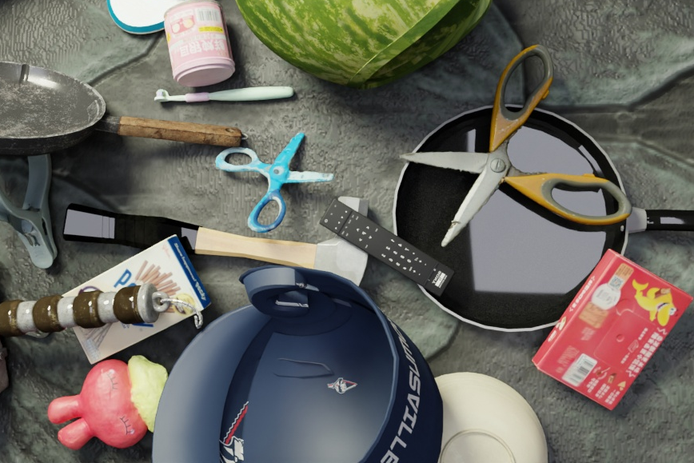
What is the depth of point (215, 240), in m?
0.761
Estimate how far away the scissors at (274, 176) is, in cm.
76.5
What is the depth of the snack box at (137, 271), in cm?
76.6
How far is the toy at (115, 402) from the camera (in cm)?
76.8
